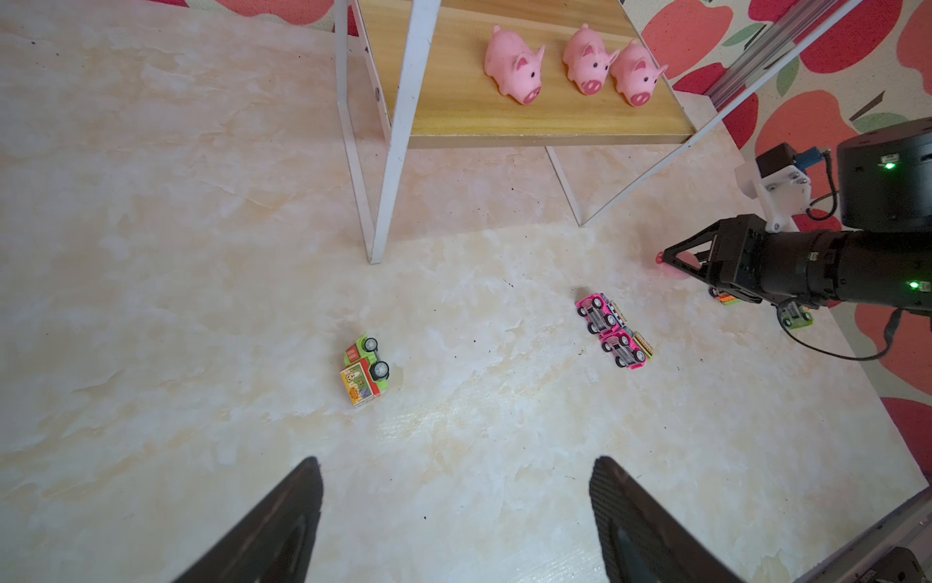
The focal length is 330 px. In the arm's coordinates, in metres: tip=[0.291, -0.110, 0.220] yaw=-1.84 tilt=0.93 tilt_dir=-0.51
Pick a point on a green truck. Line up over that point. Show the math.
Green truck: pixel (365, 370)
Going straight down, the gripper lands at: (385, 453)
Error right in the picture ~ -0.024 m
Error up in the picture ~ 0.059 m
Picture right, in the arm's axes = (cos(yaw), sin(yaw)) = (cos(-1.84), sin(-1.84)) = (-0.266, -0.964)
Picture up, in the arm's axes = (-sin(yaw), cos(yaw)) = (0.964, -0.266)
Move = error right * picture right + error up * picture up = -0.024 * (-0.266, -0.964) + 0.059 * (0.964, -0.266) = (0.063, 0.007) m
New position = tip + move = (0.291, -0.110) + (0.063, 0.007) = (0.354, -0.103) m
Distance to move = sqrt(0.063**2 + 0.007**2) = 0.063 m
Lined up already (within 0.02 m)? 0.063 >= 0.02, so no
